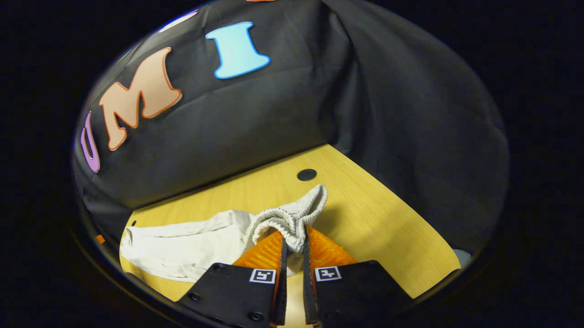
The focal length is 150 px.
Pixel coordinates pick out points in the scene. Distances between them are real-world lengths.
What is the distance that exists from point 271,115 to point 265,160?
0.168 m

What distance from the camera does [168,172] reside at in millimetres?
345

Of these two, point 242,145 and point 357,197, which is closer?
point 357,197

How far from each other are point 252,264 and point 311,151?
467 mm

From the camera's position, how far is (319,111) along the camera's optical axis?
452 mm

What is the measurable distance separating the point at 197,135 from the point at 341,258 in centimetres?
42.9

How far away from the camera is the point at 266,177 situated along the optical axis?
0.428m

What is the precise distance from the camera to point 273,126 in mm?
413

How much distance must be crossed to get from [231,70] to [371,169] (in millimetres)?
711

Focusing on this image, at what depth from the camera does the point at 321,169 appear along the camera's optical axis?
40.2 centimetres

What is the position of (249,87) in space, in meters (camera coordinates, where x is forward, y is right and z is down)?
(0.326, -0.118, -0.246)

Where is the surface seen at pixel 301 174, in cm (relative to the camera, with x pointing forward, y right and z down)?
(40.2, 2.3, 2.1)

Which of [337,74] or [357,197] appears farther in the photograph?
[337,74]

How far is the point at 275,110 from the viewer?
384 millimetres

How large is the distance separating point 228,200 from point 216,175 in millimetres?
126

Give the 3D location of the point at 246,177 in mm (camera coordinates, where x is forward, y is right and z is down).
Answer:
(455, -150, 38)

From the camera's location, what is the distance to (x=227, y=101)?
0.322 metres

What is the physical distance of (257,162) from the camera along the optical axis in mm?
473

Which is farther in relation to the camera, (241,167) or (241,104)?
(241,167)

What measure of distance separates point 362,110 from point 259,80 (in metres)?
0.405

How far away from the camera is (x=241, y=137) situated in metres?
0.391
